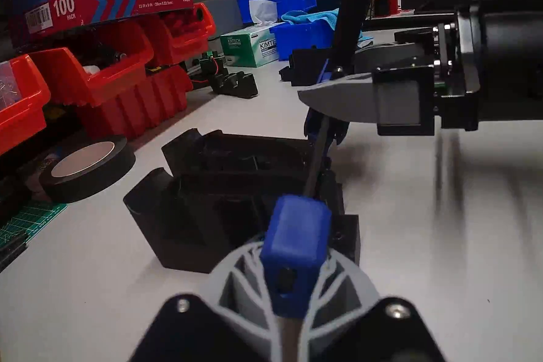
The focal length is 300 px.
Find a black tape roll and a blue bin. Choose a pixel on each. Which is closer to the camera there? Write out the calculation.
Black tape roll: pixel (89, 169), depth ≈ 29.5 cm
Blue bin: pixel (315, 34), depth ≈ 60.4 cm
Compare the depths: 29.5 < 60.4
Closer to the camera: black tape roll
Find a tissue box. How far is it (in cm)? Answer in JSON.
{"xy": [250, 46], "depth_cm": 63.8}
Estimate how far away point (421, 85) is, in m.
0.16
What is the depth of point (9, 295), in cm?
18.8
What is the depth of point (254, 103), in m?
0.45
